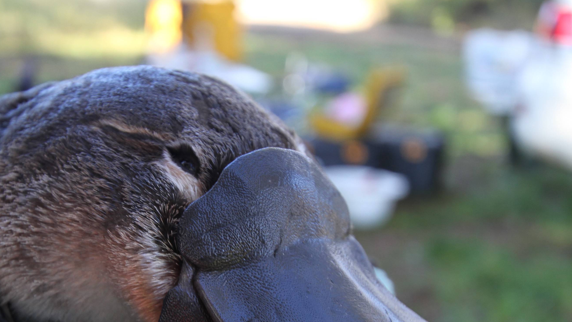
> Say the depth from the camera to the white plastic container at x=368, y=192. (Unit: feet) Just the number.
9.4
